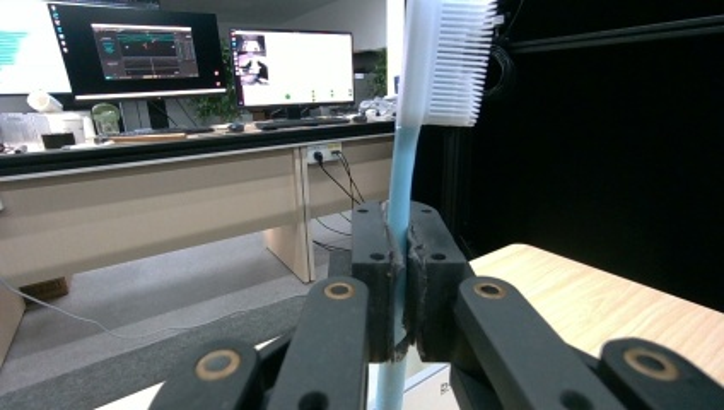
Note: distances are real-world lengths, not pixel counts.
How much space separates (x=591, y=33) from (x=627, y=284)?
0.837 meters

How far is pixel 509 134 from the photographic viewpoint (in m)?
1.291

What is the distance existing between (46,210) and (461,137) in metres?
1.435

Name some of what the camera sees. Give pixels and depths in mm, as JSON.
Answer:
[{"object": "handle", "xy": [398, 212], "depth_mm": 94}]

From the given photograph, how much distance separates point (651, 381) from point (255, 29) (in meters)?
1.932

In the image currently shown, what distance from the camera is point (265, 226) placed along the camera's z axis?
164.0 cm

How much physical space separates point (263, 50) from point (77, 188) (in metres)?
0.982

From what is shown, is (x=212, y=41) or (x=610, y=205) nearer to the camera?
(x=610, y=205)

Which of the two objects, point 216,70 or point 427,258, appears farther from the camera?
point 216,70

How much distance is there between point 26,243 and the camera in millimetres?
1191

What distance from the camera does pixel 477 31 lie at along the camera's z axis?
84mm

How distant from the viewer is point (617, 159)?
1040mm

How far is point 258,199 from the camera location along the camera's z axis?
1579mm

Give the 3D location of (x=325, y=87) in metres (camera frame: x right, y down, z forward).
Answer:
(-0.190, -0.608, 1.917)

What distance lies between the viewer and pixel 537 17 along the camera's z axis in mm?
1148

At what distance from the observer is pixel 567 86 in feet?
3.649

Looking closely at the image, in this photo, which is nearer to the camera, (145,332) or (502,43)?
(502,43)

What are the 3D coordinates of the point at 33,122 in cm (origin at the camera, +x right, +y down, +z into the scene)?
(-117.2, -29.7, 131.1)
